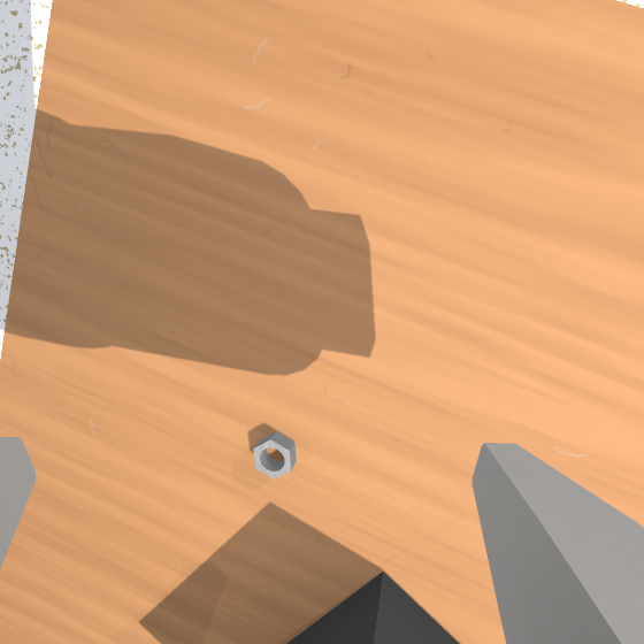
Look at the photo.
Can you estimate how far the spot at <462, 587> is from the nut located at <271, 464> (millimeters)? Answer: roughly 78 millimeters
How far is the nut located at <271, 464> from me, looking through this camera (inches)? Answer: roughly 6.6 inches
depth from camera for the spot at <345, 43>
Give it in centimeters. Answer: roughly 13.3 centimeters
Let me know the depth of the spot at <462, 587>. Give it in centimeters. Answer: roughly 16.4 centimeters
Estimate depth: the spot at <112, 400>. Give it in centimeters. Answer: roughly 17.9 centimeters
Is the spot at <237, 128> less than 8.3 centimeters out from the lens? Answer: no
